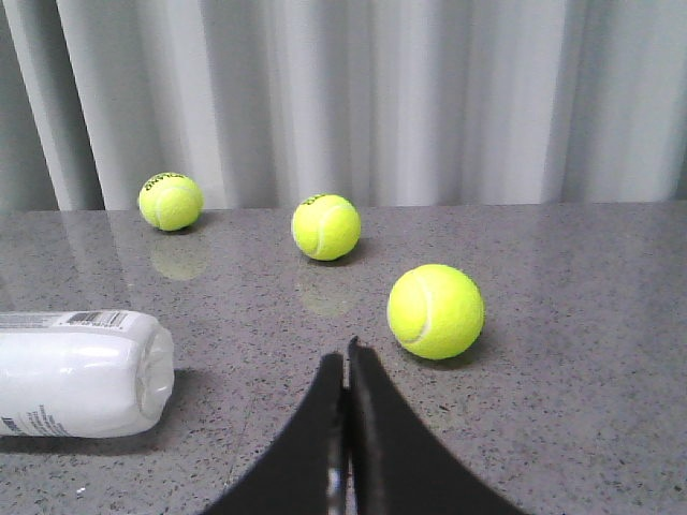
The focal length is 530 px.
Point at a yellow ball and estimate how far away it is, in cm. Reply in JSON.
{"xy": [325, 222], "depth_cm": 50.2}
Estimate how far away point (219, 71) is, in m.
0.614
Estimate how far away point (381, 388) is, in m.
0.094
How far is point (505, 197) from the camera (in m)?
0.684
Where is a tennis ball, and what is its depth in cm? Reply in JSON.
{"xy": [435, 308], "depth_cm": 35.2}
